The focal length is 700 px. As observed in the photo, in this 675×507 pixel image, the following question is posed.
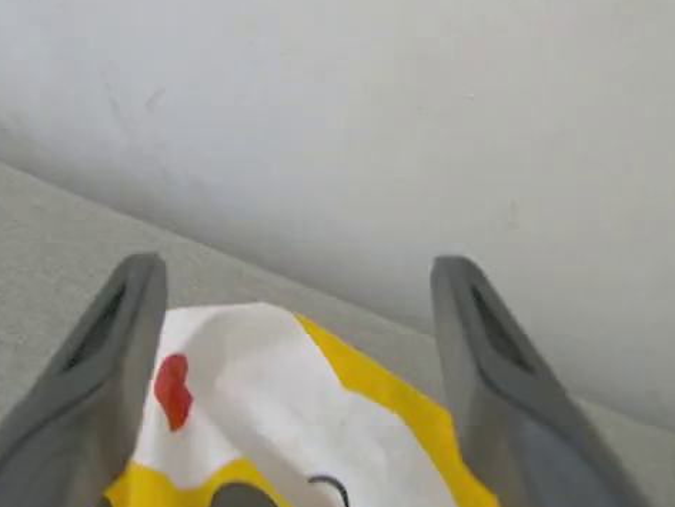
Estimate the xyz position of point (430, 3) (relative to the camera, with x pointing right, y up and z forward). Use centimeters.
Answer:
(3.9, 10.5, 29.2)

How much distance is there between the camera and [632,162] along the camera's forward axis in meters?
0.301

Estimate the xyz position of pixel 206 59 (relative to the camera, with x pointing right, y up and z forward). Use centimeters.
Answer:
(-7.3, 10.7, 38.1)

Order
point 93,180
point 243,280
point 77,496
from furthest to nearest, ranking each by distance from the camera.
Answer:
point 93,180 → point 243,280 → point 77,496

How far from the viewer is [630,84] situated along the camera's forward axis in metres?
0.277

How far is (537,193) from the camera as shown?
1.107ft

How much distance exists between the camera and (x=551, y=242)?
354mm

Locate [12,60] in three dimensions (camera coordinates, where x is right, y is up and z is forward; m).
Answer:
(-0.230, 0.135, 0.475)

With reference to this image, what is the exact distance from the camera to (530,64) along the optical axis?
0.291m

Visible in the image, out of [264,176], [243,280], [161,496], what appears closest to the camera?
[161,496]

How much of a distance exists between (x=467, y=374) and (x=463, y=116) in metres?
0.252

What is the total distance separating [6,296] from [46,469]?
266 millimetres

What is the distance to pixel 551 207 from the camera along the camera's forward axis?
0.340m

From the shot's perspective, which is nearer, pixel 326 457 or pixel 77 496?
pixel 77 496

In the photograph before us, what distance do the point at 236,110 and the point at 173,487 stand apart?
24.2cm

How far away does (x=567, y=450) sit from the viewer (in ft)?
0.250

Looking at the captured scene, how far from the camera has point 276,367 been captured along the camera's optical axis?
23.8 cm

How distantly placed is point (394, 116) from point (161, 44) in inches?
5.75

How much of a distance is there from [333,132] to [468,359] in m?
0.295

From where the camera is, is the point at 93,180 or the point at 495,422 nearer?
the point at 495,422

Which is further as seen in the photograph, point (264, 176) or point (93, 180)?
point (93, 180)

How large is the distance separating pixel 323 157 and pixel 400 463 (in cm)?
21.1

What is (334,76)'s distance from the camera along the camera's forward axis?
0.345 m
